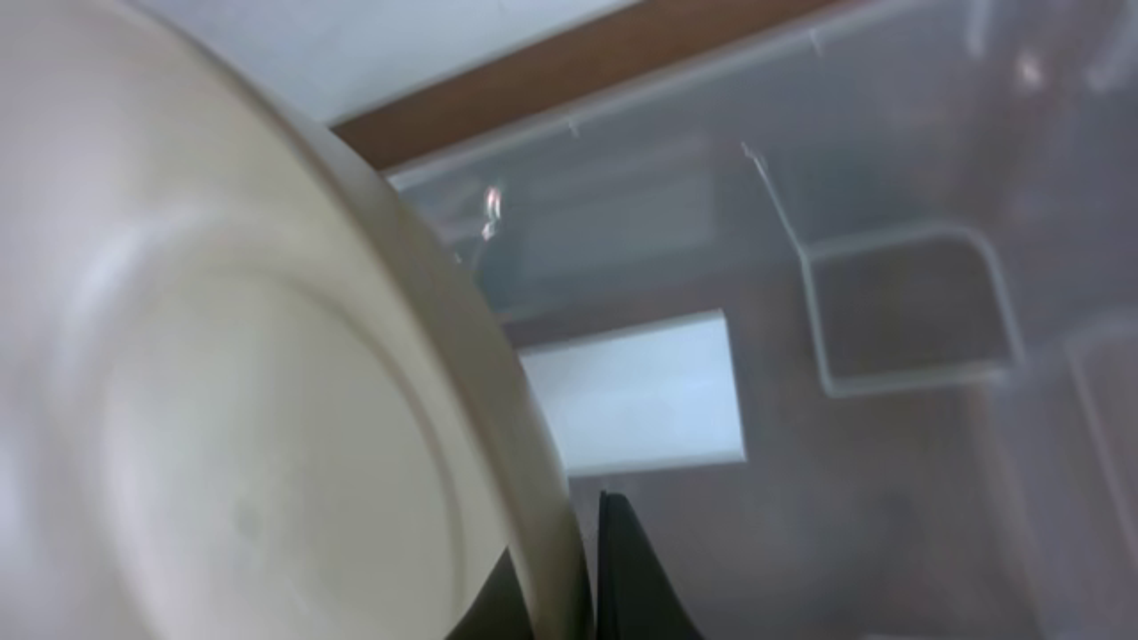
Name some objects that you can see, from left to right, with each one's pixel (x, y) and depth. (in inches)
1. white paper: [662, 395], 11.8 in
2. clear plastic bin: [921, 216], 10.1 in

